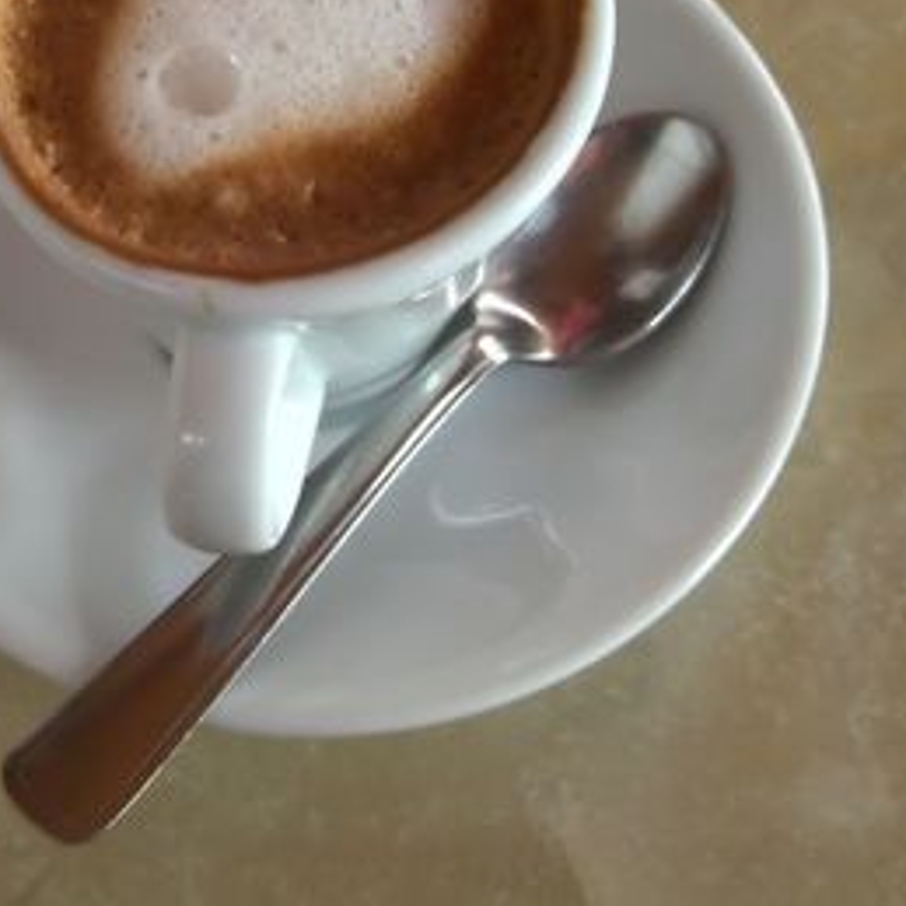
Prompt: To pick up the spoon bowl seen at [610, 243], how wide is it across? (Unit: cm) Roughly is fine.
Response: 2 centimetres wide.

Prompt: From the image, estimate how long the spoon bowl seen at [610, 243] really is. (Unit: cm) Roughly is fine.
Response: It's 4 centimetres long.

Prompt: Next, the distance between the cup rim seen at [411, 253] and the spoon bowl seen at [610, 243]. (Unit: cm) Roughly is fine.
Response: Somewhere around 5 centimetres.

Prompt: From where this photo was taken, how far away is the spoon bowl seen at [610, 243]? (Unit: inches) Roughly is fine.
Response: The camera is 13 inches from the spoon bowl seen at [610, 243].

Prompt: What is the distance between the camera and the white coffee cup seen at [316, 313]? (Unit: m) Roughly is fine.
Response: 0.30 metres from the camera.

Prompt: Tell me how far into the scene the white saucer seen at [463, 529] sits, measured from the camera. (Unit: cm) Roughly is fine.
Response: Its depth is about 32 centimetres.

